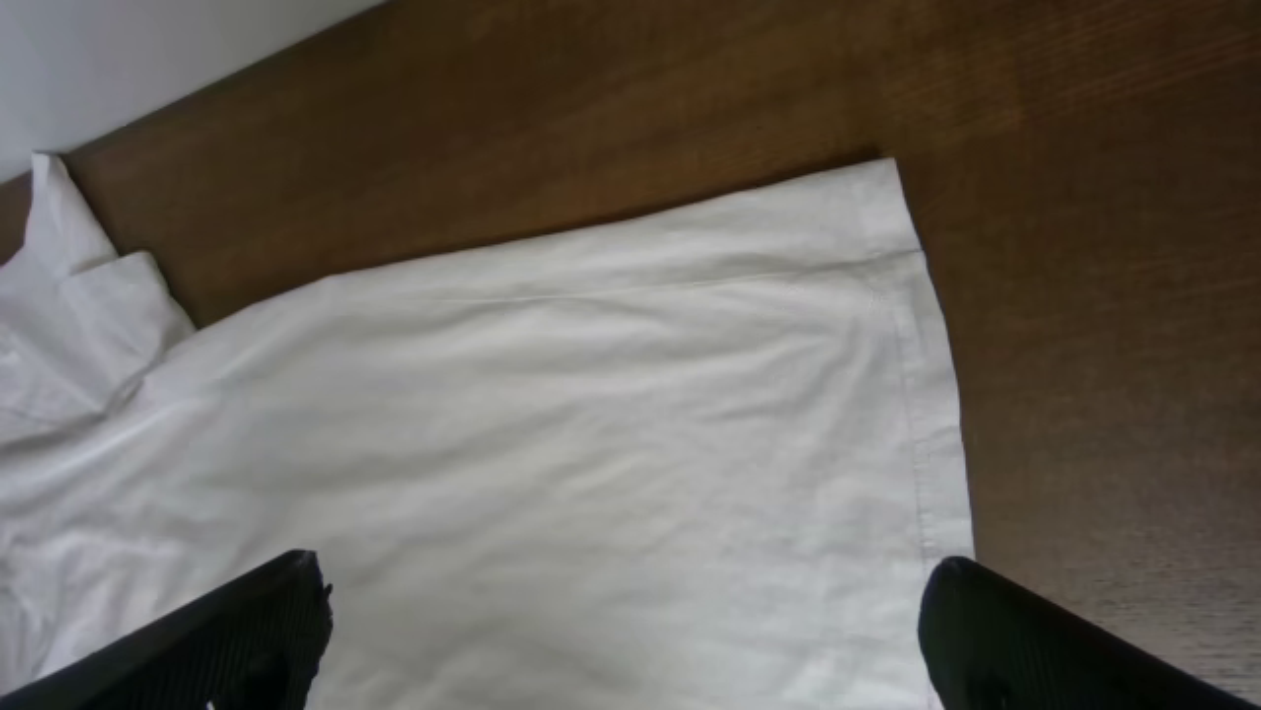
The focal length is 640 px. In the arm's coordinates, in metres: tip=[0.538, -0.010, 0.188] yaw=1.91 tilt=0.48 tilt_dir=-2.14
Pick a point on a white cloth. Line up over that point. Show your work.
White cloth: pixel (594, 432)
Going straight down, the gripper lands at: (761, 408)
Offset right in the image ≈ -0.079 m
Offset up in the image ≈ -0.016 m
Image right, in the arm's axes = (cos(yaw), sin(yaw)) = (cos(1.91), sin(1.91)) = (-0.333, 0.943)
Image up, in the arm's axes = (-sin(yaw), cos(yaw)) = (-0.943, -0.333)
Move = offset right · image right + offset up · image up = -0.079 · (-0.333, 0.943) + (-0.016) · (-0.943, -0.333) = (0.041, -0.069) m
New position = tip + move = (0.538, -0.010) + (0.041, -0.069) = (0.579, -0.079) m
Length of the move = √(0.041² + (-0.069)²) = 0.080 m
Lined up already (within 0.02 m)? 0.080 ≥ 0.02, so no
